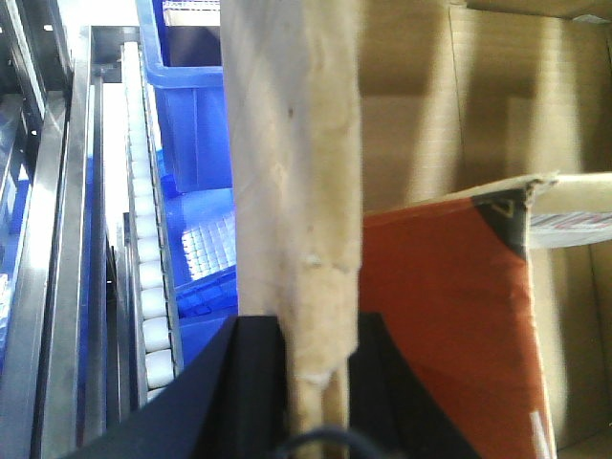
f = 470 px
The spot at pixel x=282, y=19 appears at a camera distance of 9.3 centimeters.
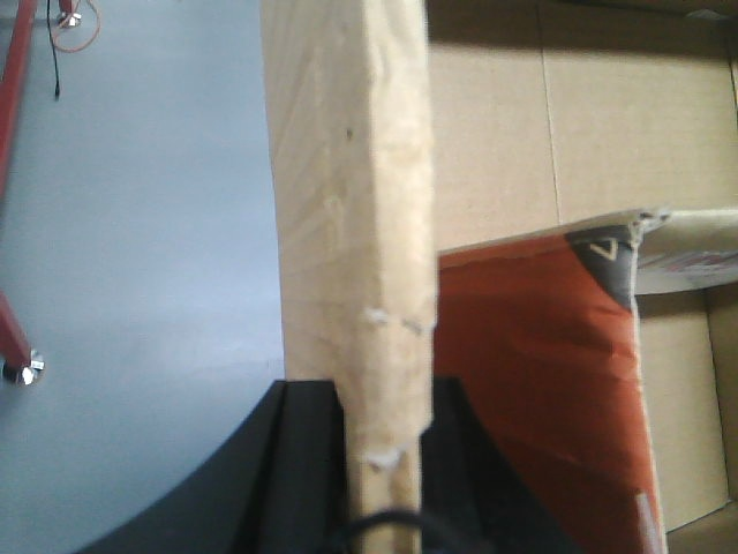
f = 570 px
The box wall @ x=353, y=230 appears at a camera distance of 10.1 centimeters.
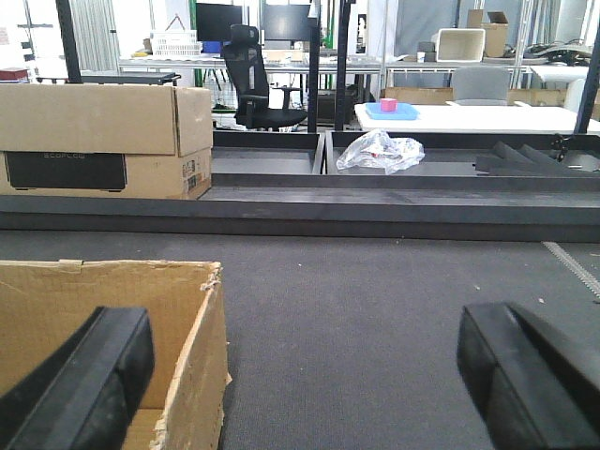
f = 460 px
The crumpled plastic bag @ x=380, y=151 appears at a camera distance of 159.8 centimeters.
